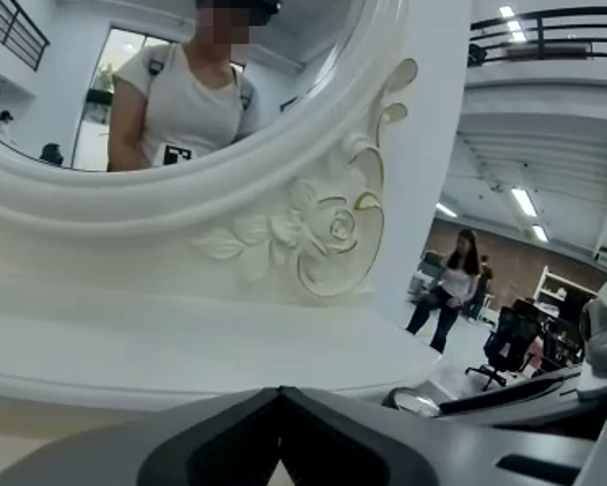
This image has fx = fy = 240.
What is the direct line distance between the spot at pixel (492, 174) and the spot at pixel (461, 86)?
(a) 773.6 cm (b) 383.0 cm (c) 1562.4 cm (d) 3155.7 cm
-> (b)
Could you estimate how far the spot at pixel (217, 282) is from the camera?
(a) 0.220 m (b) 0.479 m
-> (a)
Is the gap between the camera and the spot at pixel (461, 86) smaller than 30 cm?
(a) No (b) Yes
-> (a)
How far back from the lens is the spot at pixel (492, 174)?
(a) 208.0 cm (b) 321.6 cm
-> (b)
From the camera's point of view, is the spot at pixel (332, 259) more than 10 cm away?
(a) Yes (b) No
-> (a)
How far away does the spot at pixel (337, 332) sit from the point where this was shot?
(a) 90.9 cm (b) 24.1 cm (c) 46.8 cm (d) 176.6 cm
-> (b)
